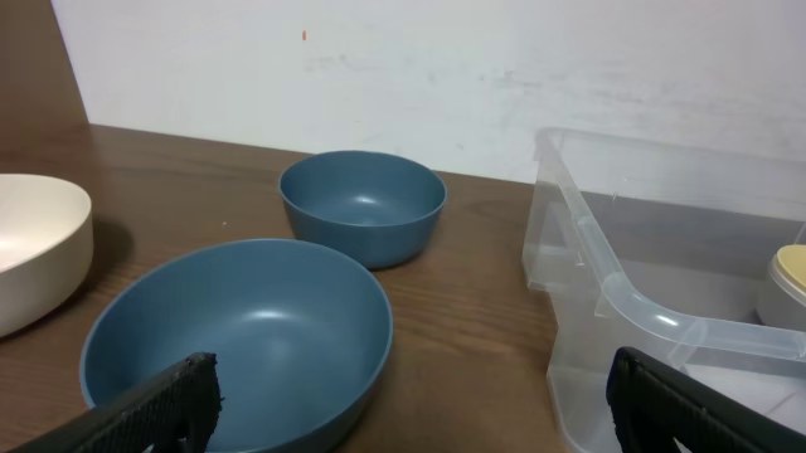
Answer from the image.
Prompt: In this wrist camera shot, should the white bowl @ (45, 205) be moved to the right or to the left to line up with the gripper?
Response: Right

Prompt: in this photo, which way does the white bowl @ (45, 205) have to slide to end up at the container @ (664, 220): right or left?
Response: Right

